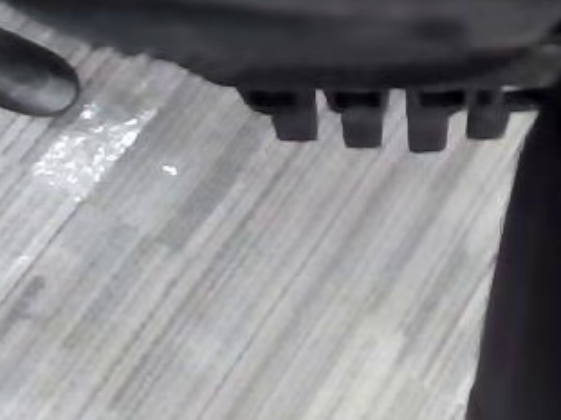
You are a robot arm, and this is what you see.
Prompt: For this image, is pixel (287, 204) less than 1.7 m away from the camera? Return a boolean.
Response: true

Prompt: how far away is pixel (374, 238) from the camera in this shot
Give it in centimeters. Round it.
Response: That's 77 cm.

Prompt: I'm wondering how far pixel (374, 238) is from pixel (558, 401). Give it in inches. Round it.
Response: About 28 in.

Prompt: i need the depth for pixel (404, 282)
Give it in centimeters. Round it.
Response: I'd say 80 cm.

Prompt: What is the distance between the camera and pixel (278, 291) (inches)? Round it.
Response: It's 29 in away.

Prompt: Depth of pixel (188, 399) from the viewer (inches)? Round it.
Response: Roughly 29 in from the viewpoint.

